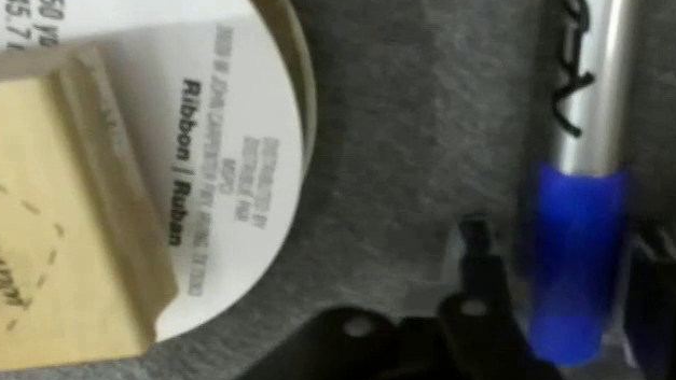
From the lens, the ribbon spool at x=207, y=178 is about 149mm away.
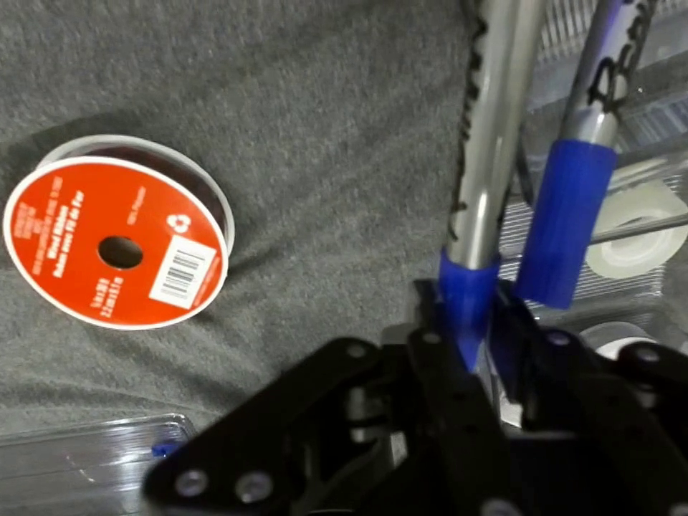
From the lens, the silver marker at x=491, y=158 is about 130mm away.
